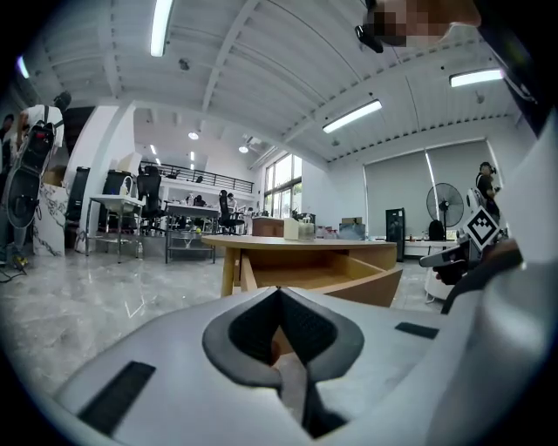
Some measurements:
When the surface at (326, 217) and the surface at (309, 200) are compared by distance to the camera, the closer is the surface at (326, 217).
When the surface at (363, 212) and the surface at (223, 112) are compared by distance to the camera, the closer is the surface at (223, 112).
The 3D distance between the surface at (307, 202) and the surface at (363, 212) comes to 2.15 meters.
The camera is separated from the surface at (313, 170) by 4.78 meters.
The z-distance from the camera to the surface at (307, 202) is 4.95 meters.
The surface at (178, 117) sits 4.10 meters from the camera.
